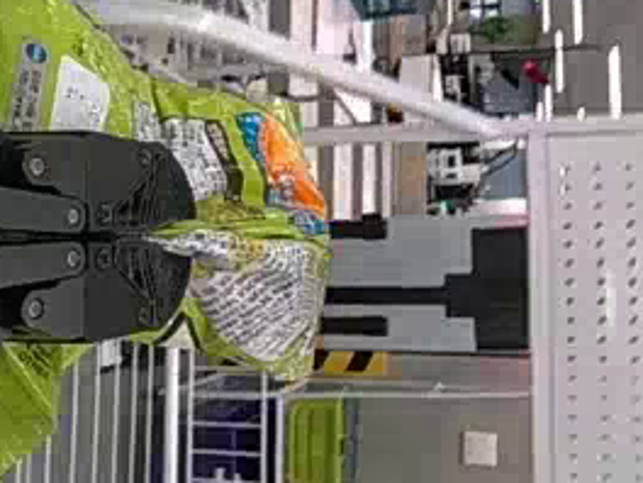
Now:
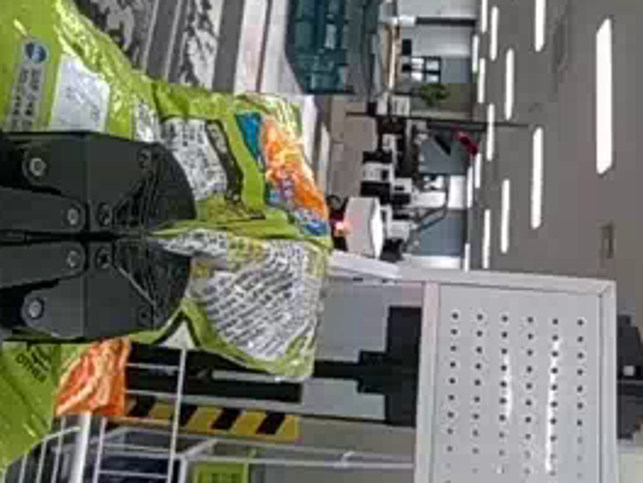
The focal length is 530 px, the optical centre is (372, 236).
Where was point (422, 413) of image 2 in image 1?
[537, 283]
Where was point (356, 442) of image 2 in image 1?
[444, 374]
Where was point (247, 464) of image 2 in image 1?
[340, 398]
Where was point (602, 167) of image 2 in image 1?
out of view
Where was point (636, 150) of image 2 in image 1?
out of view
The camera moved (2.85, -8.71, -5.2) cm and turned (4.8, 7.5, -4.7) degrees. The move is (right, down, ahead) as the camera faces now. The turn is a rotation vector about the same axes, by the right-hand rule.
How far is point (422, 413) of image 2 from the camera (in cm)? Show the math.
Match in image 1: (537, 283)
Lens distortion: small
Corrected for the turn = (537, 283) rotated by (-4.8, -7.5, 4.7) degrees = (459, 336)
Parallax in y = 336 - 413 = -77 px
Pixels from centre = 336 - 236 = 100 px
Depth = (focal length * move down - pixels from centre * move ahead) / parallax = (530 * (-8.71) - 100 * (-5.2)) / (-77) = (-4616.3 - (-520)) / (-77) = -4096.3 / (-77) = 53.2 cm
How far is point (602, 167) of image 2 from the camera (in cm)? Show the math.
Match in image 1: out of view, so can't triangulate
Depth by eye ≈ 412.3 cm
